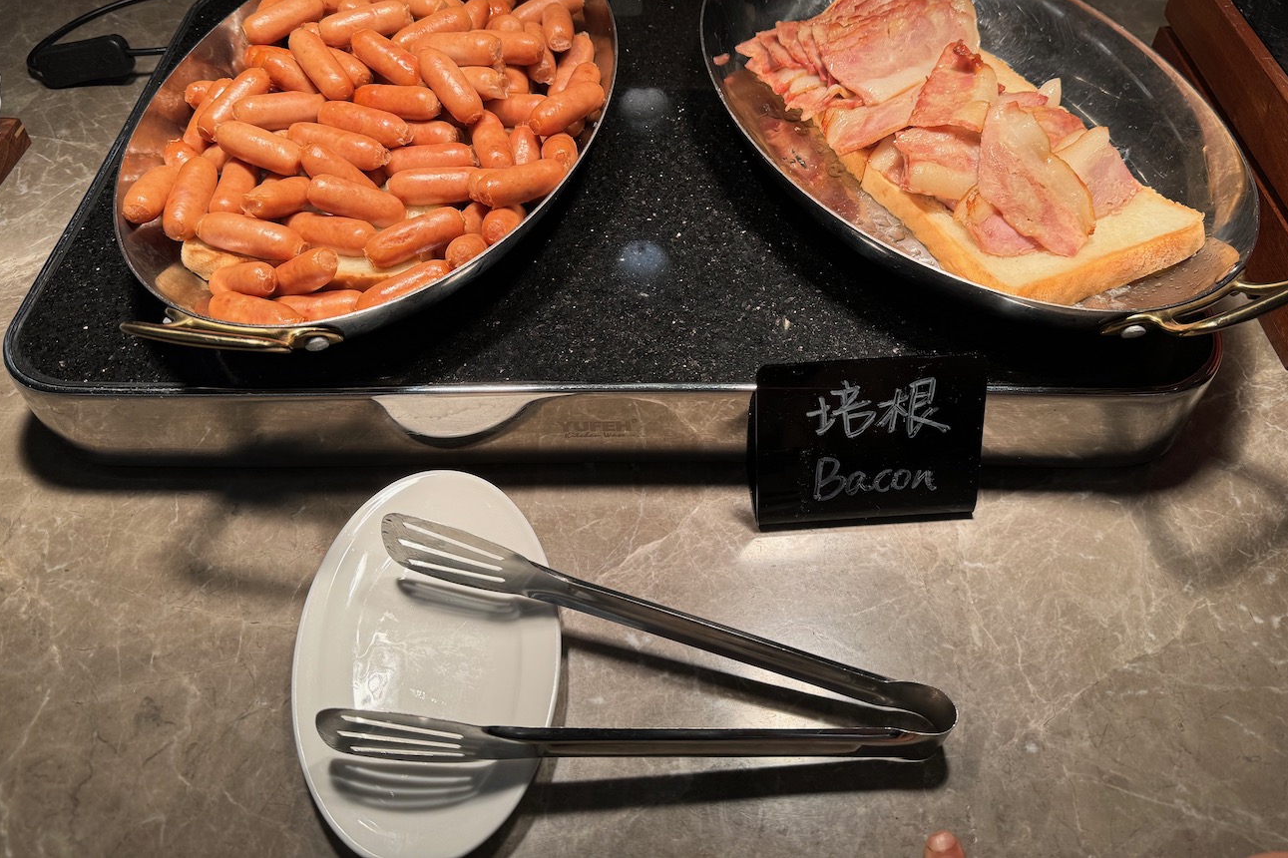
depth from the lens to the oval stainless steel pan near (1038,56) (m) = 0.75
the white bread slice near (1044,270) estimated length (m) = 0.16
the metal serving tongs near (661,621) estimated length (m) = 0.26
